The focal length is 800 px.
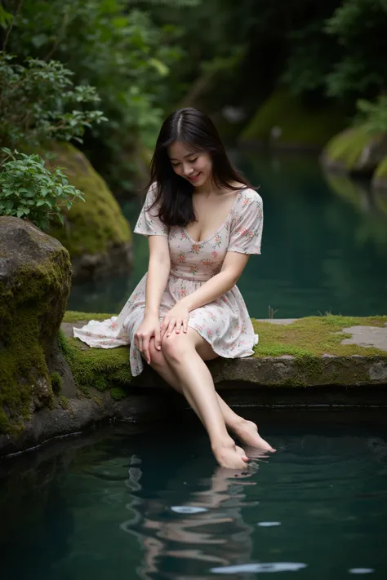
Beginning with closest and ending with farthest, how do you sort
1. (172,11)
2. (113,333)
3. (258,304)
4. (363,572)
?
(363,572), (113,333), (258,304), (172,11)

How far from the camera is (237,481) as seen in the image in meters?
3.64

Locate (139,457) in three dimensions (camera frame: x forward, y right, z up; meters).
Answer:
(4.04, -0.27, -0.84)

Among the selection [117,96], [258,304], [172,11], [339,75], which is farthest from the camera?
[172,11]

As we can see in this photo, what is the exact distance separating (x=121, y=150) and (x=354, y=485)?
12.0 metres

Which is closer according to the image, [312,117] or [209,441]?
[209,441]

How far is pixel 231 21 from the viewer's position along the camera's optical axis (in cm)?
3359

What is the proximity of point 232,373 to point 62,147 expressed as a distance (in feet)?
18.4

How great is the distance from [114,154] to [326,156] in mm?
11539

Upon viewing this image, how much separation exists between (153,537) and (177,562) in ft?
0.69

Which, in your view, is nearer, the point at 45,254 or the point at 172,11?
the point at 45,254

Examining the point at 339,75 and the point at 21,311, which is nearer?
the point at 21,311

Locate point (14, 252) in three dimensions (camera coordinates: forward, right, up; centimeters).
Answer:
(392, -87, 18)

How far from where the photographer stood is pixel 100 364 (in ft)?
14.8

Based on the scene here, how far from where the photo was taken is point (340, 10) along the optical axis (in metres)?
22.9

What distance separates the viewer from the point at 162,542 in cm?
309

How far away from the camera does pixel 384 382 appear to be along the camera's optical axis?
461 centimetres

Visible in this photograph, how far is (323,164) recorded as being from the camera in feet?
78.8

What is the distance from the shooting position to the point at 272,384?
15.1ft

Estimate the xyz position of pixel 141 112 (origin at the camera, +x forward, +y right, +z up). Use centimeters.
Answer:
(1658, -107, 365)

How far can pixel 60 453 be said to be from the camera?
13.4ft

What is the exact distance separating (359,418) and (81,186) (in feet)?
17.1

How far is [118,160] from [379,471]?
11087mm
